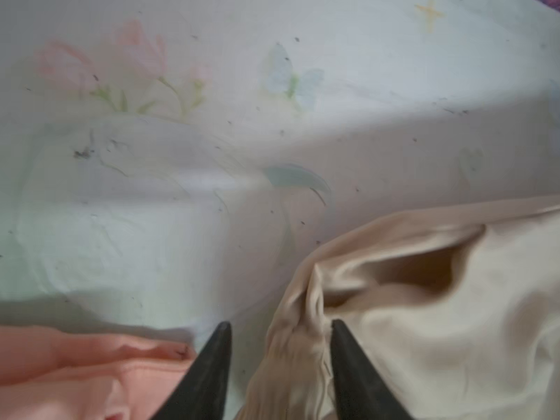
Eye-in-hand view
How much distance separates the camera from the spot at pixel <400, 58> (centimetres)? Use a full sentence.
The distance from the camera to the spot at pixel <400, 58> is 19.2 cm.
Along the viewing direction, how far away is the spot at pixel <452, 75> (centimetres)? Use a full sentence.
From where the picture was taken, the spot at pixel <452, 75> is about 21.3 cm away.
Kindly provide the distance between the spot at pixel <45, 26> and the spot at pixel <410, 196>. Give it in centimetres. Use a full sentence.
Taking depth into account, the spot at pixel <45, 26> and the spot at pixel <410, 196> are 26.1 cm apart.
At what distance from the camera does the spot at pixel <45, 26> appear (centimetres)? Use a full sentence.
The spot at pixel <45, 26> appears at a camera distance of 11.9 cm.
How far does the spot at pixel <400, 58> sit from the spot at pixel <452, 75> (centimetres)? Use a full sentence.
The spot at pixel <452, 75> and the spot at pixel <400, 58> are 6.2 cm apart.
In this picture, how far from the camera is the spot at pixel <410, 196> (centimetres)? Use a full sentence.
In this image, the depth of the spot at pixel <410, 196> is roughly 20.6 cm.
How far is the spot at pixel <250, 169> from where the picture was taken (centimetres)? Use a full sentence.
The spot at pixel <250, 169> appears at a camera distance of 15.8 cm.
